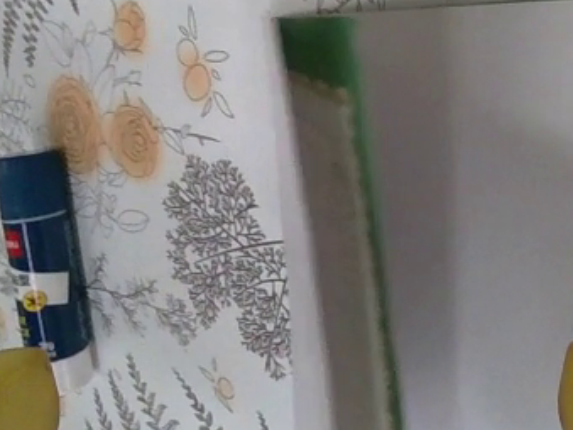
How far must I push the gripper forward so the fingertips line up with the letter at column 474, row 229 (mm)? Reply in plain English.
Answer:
Depth-wise, along the approach, the letter at column 474, row 229 lies in front of the fingers by 57 mm.
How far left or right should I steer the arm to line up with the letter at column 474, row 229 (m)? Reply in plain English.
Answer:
The off-center distance of the letter at column 474, row 229 from the gripper centerline is 0.039 m to the right.
